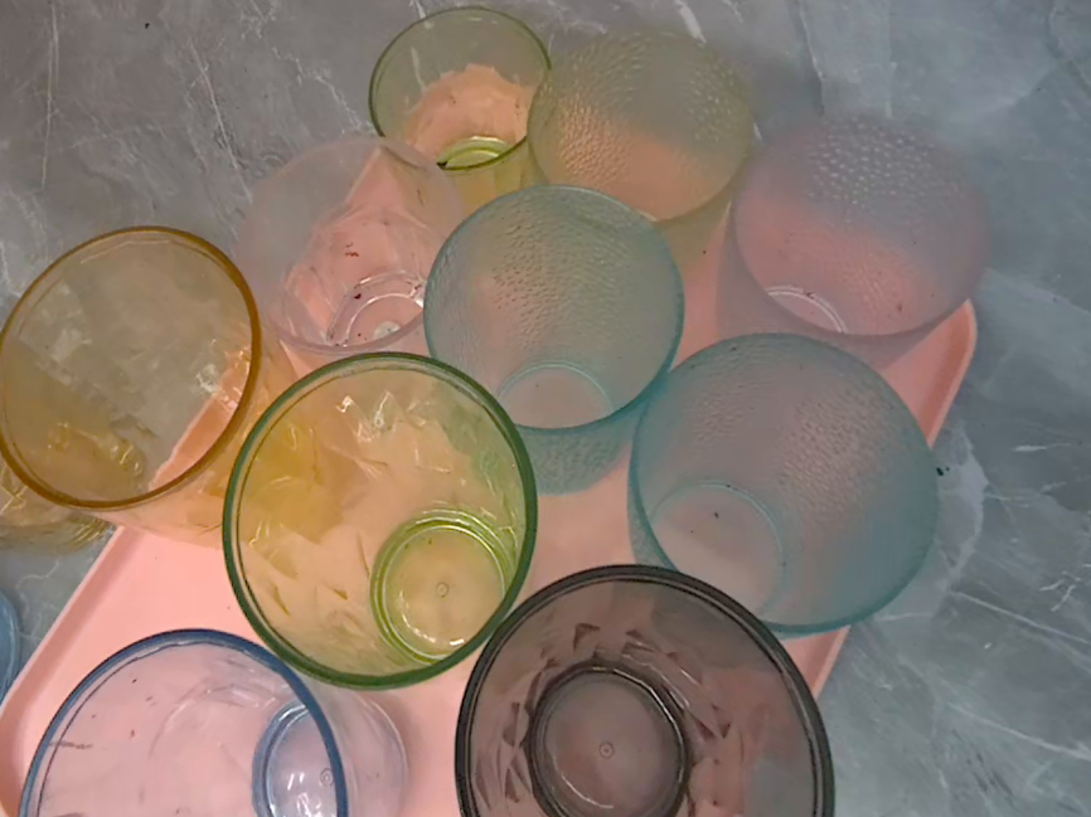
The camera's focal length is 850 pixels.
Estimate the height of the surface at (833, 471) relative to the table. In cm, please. It's 11.8 cm up.
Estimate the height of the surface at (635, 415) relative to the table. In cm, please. Its height is 11.9 cm.
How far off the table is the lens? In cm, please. It's 35.5 cm up.
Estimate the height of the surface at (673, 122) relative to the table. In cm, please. Its height is 10.1 cm.
